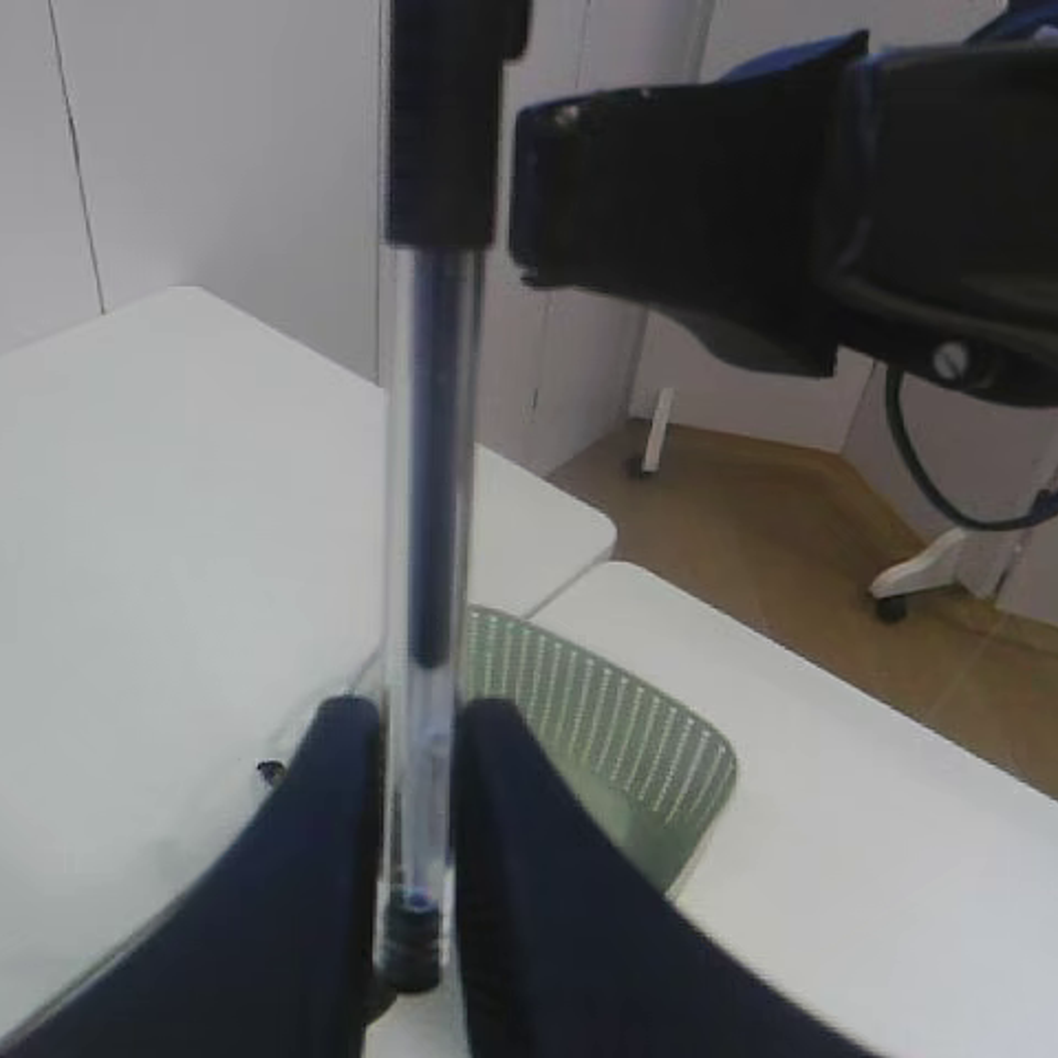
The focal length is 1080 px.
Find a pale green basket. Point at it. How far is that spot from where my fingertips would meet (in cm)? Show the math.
Where the fingertips would meet: at (419, 779), depth ~ 12.0 cm
Pale green basket: at (649, 770), depth ~ 66.3 cm
Ahead = object depth - fingertip depth = 66.3 - 12.0 = 54.3 cm
Right of the fingertips ~ 15.0 cm
Down from the fingertips ~ 13.7 cm
Distance = sqrt(ahead**2 + right**2 + down**2) = sqrt(54.3**2 + 15.0**2 + 13.7**2) = 58.0 cm
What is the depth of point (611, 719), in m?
0.671
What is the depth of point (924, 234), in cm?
19.0
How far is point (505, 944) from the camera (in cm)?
8.4
